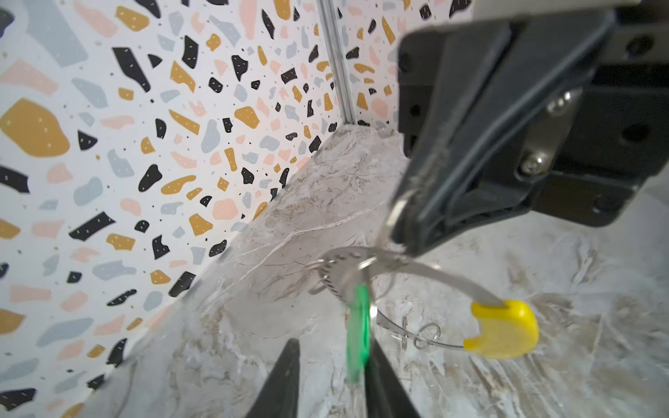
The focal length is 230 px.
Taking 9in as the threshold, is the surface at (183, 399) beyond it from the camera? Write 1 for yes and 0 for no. 1
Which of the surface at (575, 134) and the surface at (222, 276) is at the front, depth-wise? The surface at (575, 134), by the look of it.
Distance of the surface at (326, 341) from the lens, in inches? Around 14.4in.
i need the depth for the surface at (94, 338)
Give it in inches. It's about 16.3in away.
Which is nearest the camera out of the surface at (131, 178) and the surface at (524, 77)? The surface at (524, 77), I think.
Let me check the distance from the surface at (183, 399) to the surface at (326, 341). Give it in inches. Around 9.6in, point to point.
